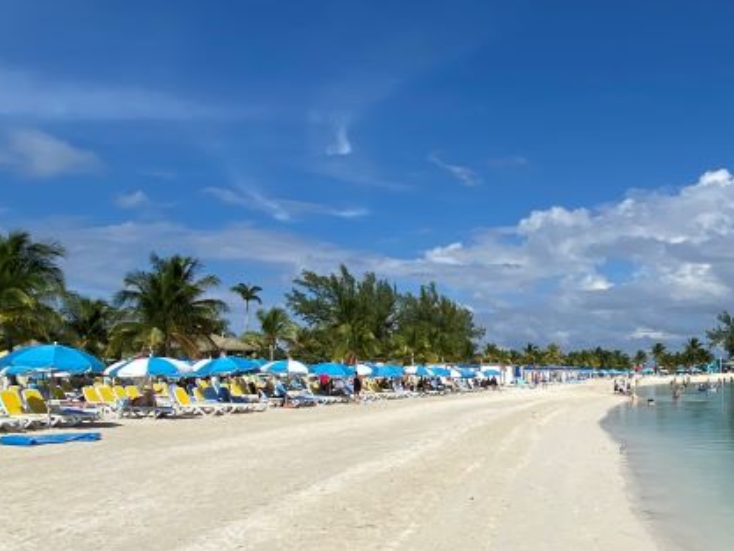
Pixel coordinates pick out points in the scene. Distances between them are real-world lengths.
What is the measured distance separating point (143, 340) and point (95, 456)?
27761mm

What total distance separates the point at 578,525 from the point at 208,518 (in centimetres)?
359

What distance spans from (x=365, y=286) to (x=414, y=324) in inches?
357

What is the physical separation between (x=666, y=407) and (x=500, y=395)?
46.6 feet

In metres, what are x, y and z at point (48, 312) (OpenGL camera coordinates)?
(-13.24, -1.85, -41.19)

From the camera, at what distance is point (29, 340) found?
45.5 m

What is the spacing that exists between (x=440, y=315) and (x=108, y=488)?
225 feet

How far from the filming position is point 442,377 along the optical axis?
203 ft

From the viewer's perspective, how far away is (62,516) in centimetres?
845

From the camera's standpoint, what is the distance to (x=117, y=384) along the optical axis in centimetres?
3524

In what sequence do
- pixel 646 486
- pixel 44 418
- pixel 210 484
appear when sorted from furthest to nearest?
pixel 44 418
pixel 646 486
pixel 210 484

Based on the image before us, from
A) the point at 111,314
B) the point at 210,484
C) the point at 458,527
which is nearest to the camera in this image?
the point at 458,527

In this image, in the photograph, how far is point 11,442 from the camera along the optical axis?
16819mm

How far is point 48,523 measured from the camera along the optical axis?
26.6 ft

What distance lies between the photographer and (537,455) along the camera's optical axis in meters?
16.0

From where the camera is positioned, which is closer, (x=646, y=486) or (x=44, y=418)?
(x=646, y=486)

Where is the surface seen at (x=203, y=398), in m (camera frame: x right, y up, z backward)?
(-5.84, -4.79, -34.27)

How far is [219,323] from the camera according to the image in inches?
1671

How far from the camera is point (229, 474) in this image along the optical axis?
11699mm

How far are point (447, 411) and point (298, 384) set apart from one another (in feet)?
61.1

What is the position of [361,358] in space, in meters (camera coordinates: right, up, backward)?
(-0.03, -6.14, -63.08)

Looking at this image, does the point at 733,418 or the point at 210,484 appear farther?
the point at 733,418

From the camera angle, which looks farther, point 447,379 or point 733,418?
point 447,379
